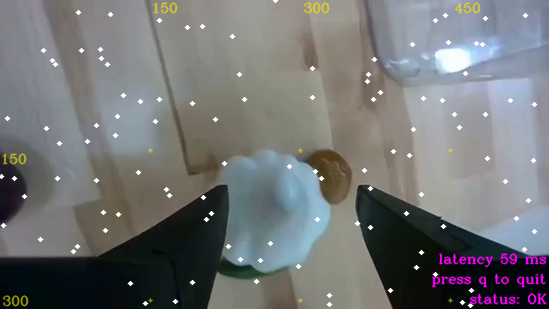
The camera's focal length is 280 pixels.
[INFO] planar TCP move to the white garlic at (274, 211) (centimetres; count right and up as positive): [-1, -1]
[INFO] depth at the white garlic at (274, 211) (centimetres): 12
